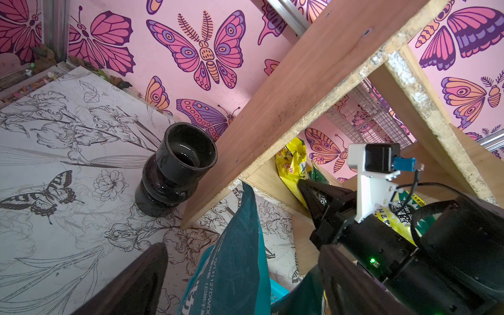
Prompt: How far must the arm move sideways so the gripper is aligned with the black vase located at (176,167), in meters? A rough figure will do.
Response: left: 0.10 meters

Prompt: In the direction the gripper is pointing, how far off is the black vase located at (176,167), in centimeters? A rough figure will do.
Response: 16 centimeters

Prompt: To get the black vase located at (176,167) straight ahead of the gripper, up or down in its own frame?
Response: down

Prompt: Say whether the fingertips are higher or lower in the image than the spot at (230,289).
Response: higher

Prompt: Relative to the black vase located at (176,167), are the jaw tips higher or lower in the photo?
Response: lower

